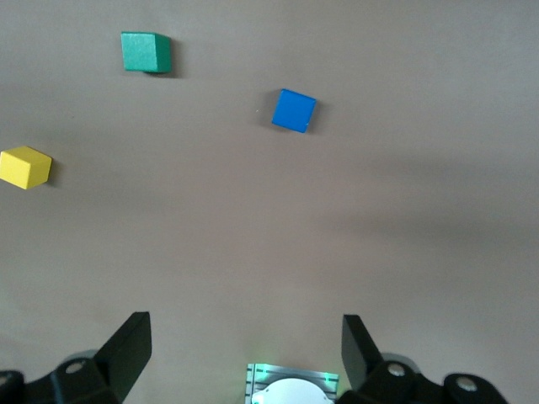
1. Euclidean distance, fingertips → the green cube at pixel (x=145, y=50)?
41.7 centimeters
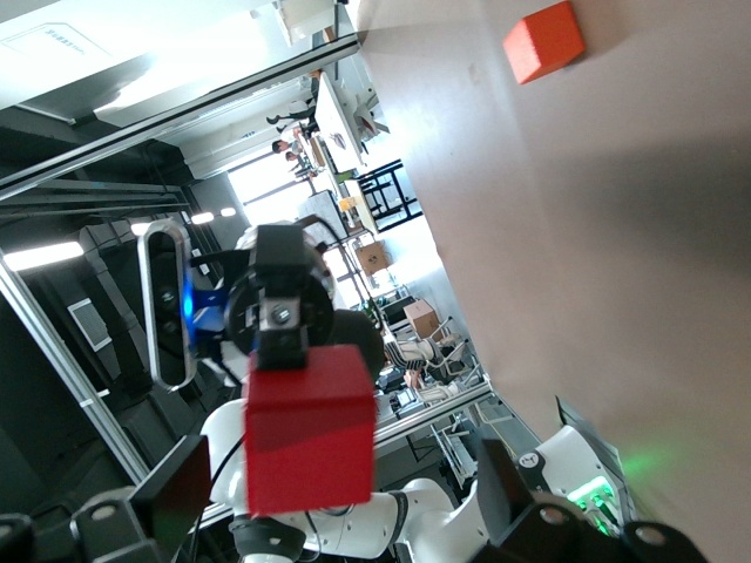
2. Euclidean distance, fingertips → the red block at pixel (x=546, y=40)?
42.4 centimeters
